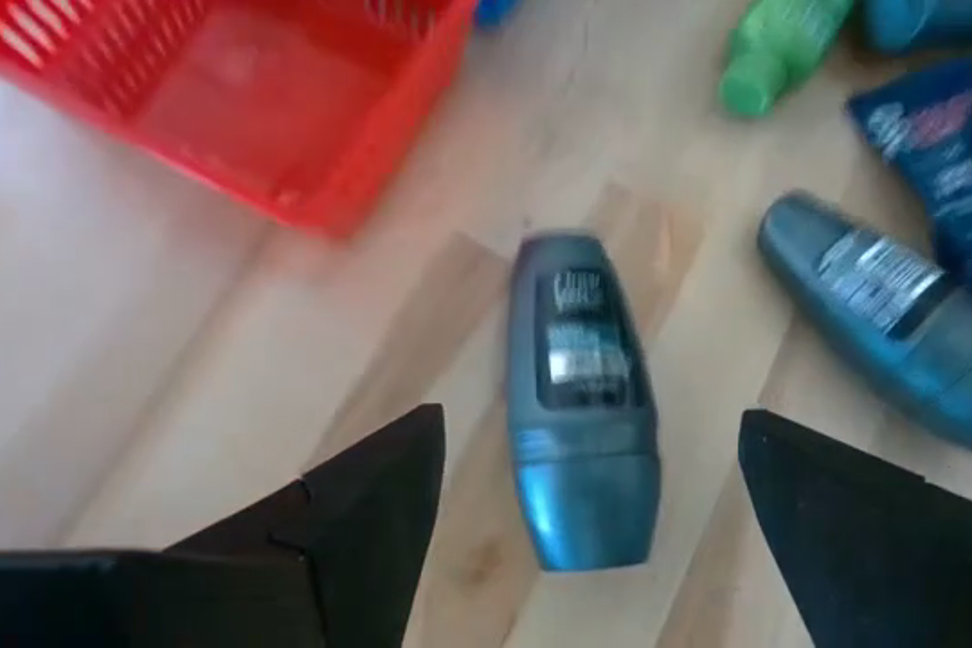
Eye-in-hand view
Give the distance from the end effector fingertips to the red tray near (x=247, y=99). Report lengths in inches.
~7.6 in.
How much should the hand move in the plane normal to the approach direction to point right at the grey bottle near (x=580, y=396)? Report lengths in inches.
Right by 0.1 in, down by 0.9 in.
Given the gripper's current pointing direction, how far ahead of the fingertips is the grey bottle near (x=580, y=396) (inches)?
~2.4 in.
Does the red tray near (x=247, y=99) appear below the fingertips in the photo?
No.
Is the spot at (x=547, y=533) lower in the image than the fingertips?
Yes.
